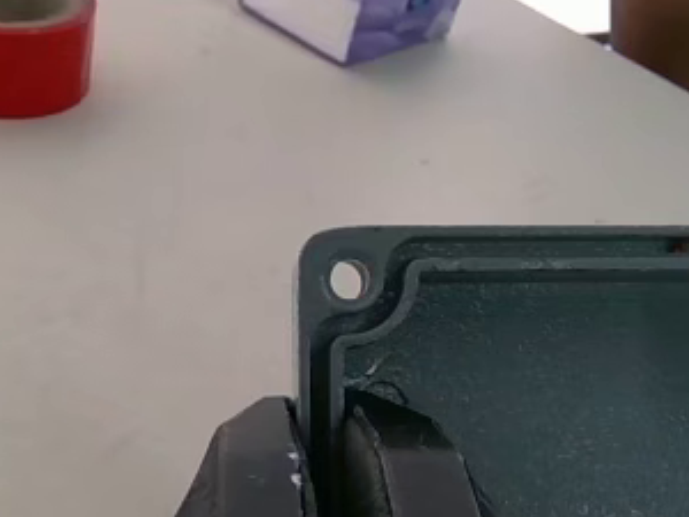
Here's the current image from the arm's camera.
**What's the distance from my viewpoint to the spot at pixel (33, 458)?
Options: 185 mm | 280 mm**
280 mm

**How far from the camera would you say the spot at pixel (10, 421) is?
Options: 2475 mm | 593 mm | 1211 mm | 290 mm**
290 mm

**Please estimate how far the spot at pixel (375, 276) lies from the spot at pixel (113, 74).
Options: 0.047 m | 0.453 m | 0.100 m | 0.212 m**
0.453 m

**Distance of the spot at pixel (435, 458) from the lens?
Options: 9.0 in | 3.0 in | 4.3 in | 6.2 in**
3.0 in

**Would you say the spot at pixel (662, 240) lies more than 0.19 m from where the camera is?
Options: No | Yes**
No

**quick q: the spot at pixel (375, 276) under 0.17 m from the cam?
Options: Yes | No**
Yes

